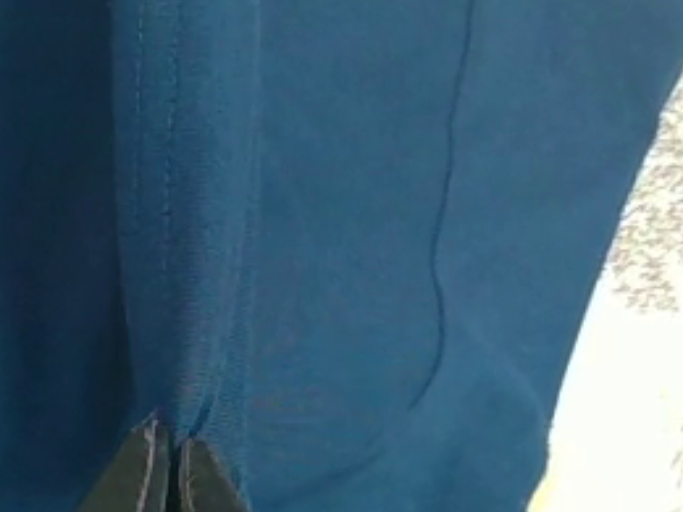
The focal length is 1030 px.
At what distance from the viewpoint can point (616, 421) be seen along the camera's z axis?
339mm

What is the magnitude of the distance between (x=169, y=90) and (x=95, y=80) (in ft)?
0.313

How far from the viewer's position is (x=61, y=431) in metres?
0.220

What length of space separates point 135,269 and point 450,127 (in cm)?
17.5

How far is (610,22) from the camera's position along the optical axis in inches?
14.38

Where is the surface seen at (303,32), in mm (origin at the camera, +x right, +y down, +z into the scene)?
(-11, -61, 290)

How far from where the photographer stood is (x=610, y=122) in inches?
14.24

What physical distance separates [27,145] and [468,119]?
14.1 centimetres

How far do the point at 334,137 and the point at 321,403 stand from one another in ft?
0.245

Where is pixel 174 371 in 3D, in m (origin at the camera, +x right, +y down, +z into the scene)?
(-0.024, 0.017, 0.149)

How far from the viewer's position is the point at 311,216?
27.4 cm

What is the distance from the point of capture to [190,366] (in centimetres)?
14.9

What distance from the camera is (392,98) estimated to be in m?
0.304

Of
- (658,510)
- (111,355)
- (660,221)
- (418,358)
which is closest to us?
(111,355)

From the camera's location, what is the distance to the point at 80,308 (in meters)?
0.230

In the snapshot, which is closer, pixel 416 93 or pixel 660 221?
pixel 416 93

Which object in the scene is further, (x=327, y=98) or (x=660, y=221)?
(x=660, y=221)

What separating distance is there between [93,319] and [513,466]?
4.98 inches

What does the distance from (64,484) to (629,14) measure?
253mm

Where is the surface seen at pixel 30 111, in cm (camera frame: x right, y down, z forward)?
(-7.2, -3.4, 23.4)

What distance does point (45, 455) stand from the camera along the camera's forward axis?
8.51 inches

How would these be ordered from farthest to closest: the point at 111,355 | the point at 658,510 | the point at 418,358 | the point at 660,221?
the point at 660,221, the point at 658,510, the point at 418,358, the point at 111,355
